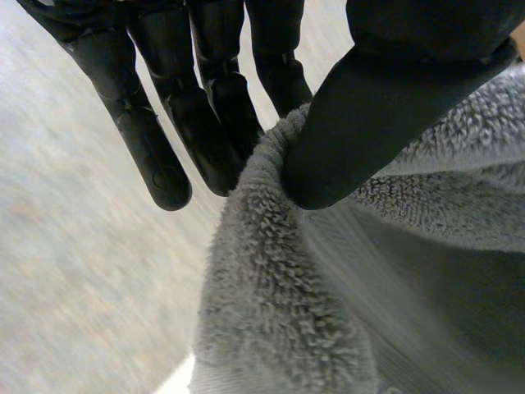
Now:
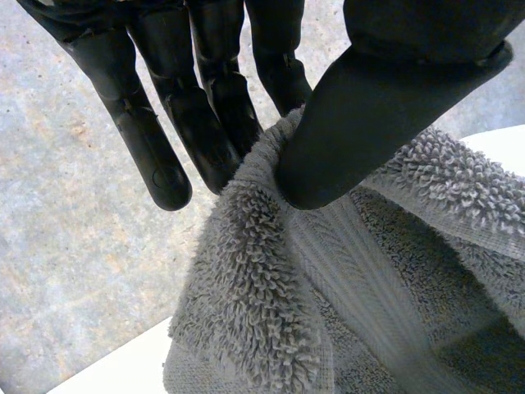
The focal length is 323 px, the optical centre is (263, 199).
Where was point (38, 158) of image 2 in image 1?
out of view
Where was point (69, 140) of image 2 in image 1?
[17, 220]
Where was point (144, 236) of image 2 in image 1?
[124, 299]
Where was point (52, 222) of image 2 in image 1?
[18, 313]
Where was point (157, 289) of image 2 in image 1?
[151, 351]
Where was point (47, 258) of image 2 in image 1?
[21, 354]
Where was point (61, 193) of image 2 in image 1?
[21, 279]
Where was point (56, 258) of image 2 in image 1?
[31, 351]
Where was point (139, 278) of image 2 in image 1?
[129, 345]
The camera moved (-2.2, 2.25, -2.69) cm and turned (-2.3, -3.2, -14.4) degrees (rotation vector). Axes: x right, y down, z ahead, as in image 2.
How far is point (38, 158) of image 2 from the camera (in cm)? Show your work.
Match in image 1: out of view, so can't triangulate
Depth by eye ≈ 58.7 cm
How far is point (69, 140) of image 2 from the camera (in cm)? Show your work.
Match in image 1: (17, 220)
Lens distortion: small
Corrected for the turn = (17, 220) rotated by (2.3, 3.2, 14.4) degrees = (48, 149)
Parallax in x = 48 - 69 = -21 px
Pixels from centre = 48 - 263 = -215 px
Depth = (focal length * move right - pixels from centre * move ahead) / parallax = (323 * (-2.2) - (-215) * (-2.69)) / (-21) = (-710.6 - 578.35) / (-21) = -1288.95 / (-21) = 61.4 cm
